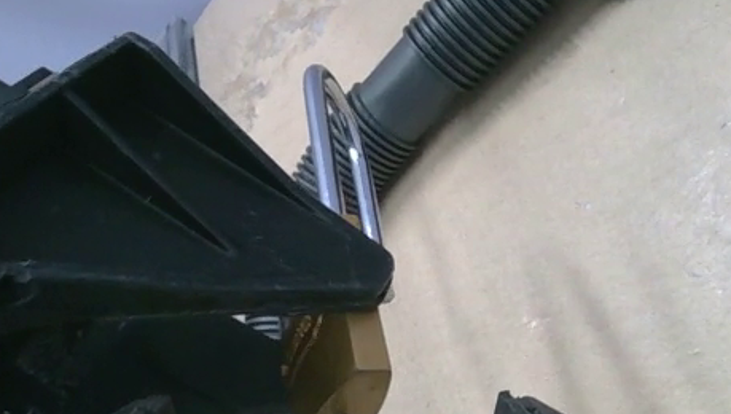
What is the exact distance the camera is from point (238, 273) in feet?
0.468

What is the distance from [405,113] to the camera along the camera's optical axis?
1.127ft

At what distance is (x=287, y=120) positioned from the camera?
0.508 metres

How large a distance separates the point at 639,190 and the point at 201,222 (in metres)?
0.183

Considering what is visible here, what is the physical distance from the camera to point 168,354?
193 mm

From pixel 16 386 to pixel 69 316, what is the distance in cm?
7.1

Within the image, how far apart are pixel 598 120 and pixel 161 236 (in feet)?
0.685

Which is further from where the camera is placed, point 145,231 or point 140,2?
point 140,2

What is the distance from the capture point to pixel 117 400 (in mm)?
184

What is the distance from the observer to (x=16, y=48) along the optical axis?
769 millimetres

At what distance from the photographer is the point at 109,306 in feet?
0.425

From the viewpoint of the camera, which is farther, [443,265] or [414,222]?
[414,222]

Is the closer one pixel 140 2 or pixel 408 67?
pixel 408 67

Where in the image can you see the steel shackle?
(335, 147)

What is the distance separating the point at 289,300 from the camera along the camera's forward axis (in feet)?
0.477

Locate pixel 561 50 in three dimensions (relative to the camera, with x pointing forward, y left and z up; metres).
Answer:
(0.324, -0.089, 0.071)

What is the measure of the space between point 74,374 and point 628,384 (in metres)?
0.180

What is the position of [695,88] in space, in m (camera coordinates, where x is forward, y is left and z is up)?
(0.264, -0.123, 0.044)
